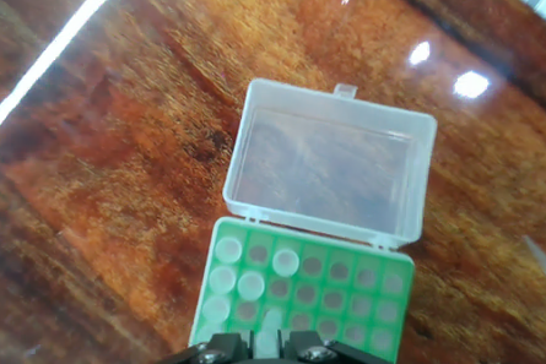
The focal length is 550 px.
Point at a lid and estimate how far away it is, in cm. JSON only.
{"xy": [329, 169], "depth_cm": 41.9}
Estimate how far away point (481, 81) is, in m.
0.47
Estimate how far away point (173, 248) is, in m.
0.47
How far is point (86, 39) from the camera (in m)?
0.47
